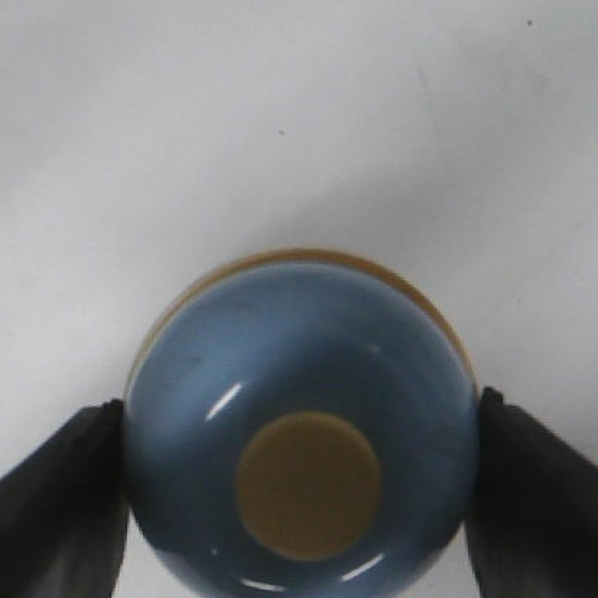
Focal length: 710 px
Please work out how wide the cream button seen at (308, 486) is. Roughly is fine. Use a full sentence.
The breadth of the cream button seen at (308, 486) is about 2 cm.
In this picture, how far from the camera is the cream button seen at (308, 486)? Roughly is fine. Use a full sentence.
The cream button seen at (308, 486) has a depth from the camera of 9 cm.
